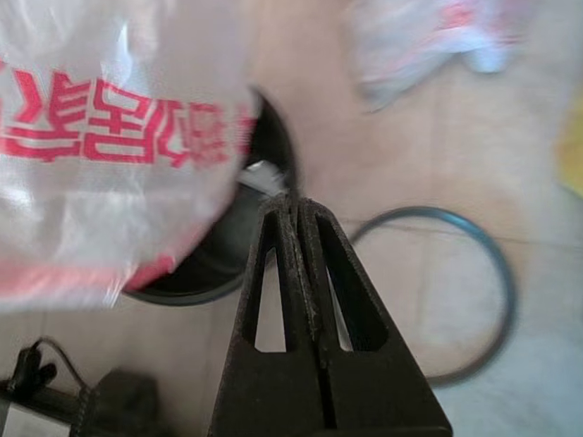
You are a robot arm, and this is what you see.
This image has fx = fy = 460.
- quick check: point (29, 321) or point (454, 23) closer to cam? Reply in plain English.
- Point (454, 23), I think.
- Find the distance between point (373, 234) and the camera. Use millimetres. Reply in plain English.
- That's 683 millimetres.
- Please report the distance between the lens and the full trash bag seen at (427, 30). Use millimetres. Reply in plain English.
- The depth is 634 millimetres.
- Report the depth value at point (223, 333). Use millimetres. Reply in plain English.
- It's 691 millimetres away.
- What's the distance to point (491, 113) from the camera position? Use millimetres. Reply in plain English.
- Estimated at 681 millimetres.
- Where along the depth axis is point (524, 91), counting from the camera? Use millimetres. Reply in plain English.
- That's 678 millimetres.
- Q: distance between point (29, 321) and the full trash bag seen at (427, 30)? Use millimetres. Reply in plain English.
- roughly 773 millimetres
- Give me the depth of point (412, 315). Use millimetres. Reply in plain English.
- 663 millimetres from the camera.
